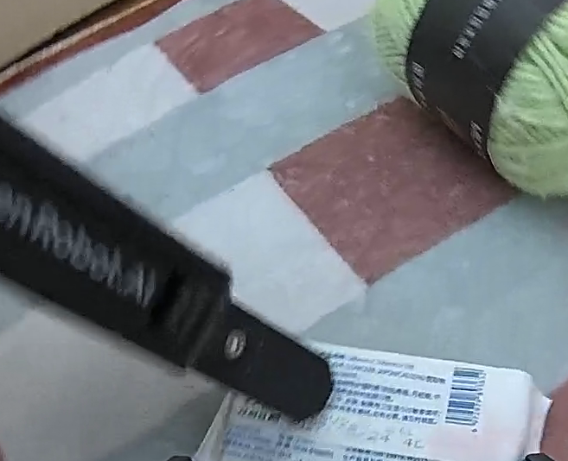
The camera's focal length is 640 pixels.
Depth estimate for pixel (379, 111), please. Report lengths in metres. 0.261 m
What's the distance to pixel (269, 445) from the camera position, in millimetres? 159 mm
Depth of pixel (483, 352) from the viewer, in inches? 7.3 in
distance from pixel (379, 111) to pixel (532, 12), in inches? 3.7 in
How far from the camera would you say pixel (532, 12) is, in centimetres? 17.5 cm
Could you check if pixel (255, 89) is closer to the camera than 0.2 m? Nope
